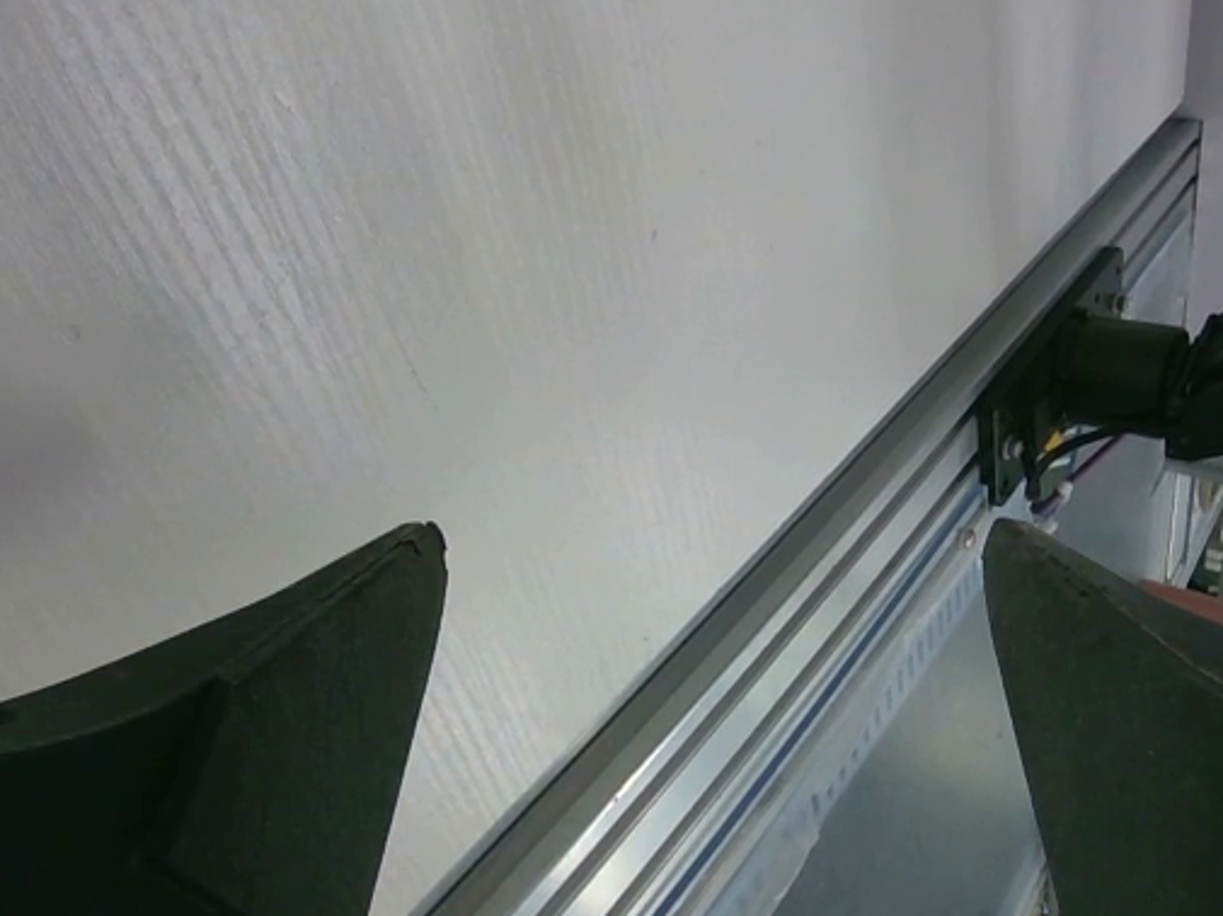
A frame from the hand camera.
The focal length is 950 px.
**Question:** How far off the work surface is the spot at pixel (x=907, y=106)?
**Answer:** 0 mm

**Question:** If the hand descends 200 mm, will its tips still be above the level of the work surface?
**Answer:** Nope

